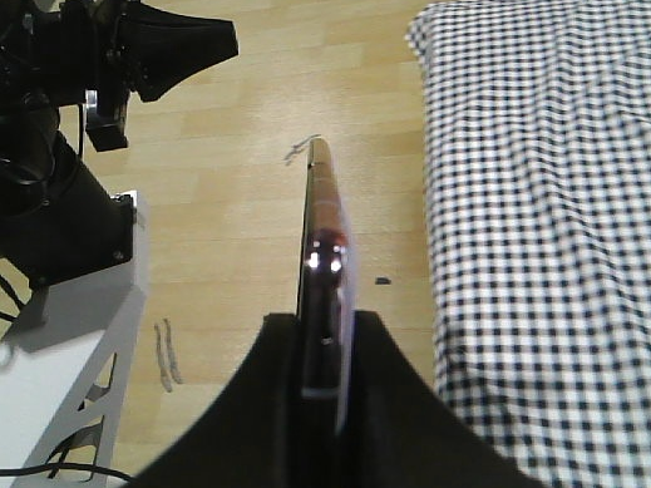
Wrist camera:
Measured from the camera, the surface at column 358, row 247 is 1411 mm away.
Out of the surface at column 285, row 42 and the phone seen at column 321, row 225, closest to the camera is the phone seen at column 321, row 225.
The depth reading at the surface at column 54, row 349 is 494 mm.
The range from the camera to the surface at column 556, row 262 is 768 mm.
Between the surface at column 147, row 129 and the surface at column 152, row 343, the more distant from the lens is the surface at column 147, row 129.
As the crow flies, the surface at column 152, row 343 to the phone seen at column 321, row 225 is 1395 mm.
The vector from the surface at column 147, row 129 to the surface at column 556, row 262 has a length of 1449 mm.
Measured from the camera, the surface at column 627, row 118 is 877 mm away.
